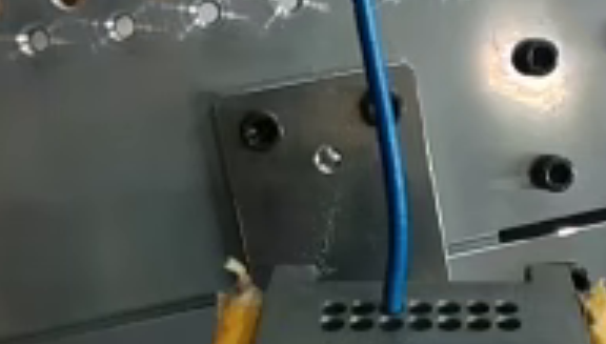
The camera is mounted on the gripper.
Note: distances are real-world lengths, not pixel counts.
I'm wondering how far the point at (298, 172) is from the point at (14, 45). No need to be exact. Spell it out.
seven centimetres
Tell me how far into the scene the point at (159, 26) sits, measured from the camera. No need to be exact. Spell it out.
twenty-three centimetres
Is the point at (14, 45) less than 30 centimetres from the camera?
yep
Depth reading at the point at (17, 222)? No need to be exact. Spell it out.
twenty-four centimetres
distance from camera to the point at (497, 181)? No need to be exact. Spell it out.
twenty-five centimetres
